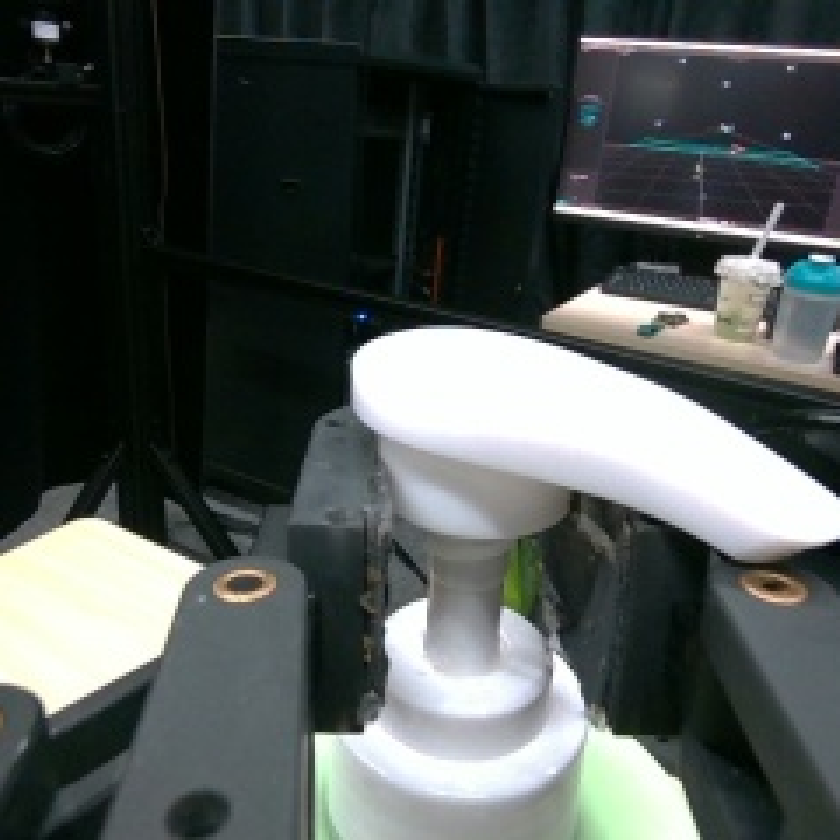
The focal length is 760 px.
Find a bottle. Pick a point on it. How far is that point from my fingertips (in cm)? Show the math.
Where the fingertips would meet: pixel (461, 464), depth ≈ 11.2 cm
Bottle: pixel (817, 285), depth ≈ 113.8 cm
Ahead = object depth - fingertip depth = 113.8 - 11.2 = 102.6 cm
Right of the fingertips ≈ 61.7 cm
Down from the fingertips ≈ -20.8 cm
Straight-line distance = sqrt(ahead^2 + right^2 + down^2) = sqrt(102.6^2 + 61.7^2 + (-20.8)^2) = 121.5 cm
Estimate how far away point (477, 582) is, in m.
0.094
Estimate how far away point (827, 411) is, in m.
0.972
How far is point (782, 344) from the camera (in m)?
1.205
